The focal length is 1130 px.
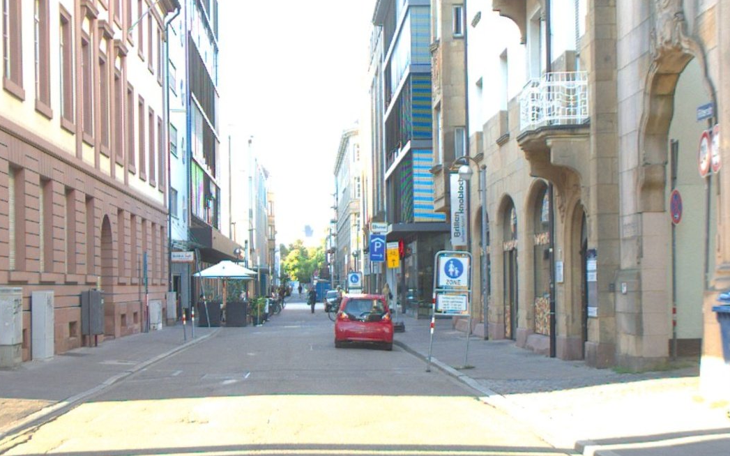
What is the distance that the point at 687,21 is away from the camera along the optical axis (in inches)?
663

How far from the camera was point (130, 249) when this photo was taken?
3850 centimetres

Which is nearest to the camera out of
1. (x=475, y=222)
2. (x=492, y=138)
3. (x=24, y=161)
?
(x=24, y=161)

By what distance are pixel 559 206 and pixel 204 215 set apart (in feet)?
145

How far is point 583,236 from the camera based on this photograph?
2270 cm

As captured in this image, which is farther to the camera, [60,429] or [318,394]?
[318,394]

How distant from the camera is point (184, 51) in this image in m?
57.8

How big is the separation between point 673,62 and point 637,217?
2856 millimetres

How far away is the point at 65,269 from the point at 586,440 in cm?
1913

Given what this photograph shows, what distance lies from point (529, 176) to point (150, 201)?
821 inches

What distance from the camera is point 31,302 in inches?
964

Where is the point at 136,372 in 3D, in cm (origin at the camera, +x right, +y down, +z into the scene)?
(-471, 283, 2293)

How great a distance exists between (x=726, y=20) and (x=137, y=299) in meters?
29.2

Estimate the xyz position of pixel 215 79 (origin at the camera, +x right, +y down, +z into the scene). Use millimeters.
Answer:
(-10539, -9927, 79476)

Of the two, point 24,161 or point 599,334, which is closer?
point 599,334

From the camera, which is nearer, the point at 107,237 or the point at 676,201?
the point at 676,201

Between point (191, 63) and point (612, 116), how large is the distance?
4226cm

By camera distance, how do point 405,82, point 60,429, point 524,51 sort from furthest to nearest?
1. point 405,82
2. point 524,51
3. point 60,429

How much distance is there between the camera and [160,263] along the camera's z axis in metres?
46.6

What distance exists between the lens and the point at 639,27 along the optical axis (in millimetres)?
19349

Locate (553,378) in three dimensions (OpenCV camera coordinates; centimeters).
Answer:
(318, 242, 1898)

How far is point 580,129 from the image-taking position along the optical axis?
819 inches

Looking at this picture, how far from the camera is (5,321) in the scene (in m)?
21.7
